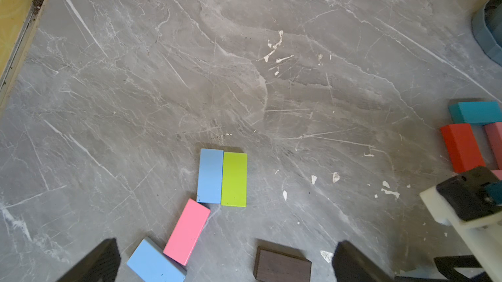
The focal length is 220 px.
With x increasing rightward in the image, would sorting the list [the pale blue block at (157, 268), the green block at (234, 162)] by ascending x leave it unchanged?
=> yes
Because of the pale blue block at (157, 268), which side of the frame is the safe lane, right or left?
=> right
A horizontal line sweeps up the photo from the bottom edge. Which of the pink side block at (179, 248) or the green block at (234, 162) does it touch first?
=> the pink side block
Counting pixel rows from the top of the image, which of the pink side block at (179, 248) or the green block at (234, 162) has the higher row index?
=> the pink side block
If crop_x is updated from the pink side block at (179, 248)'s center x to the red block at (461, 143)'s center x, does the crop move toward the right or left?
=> right
